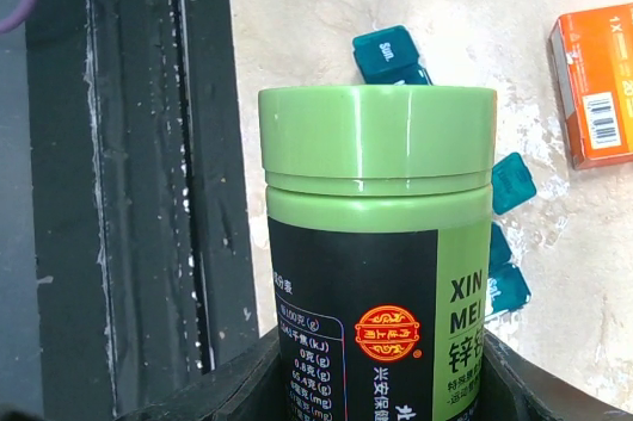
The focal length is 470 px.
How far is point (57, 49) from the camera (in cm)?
33.6
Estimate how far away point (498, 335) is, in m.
0.314
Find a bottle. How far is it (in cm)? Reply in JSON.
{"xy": [379, 339], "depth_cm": 9.0}
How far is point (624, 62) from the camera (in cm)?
29.8
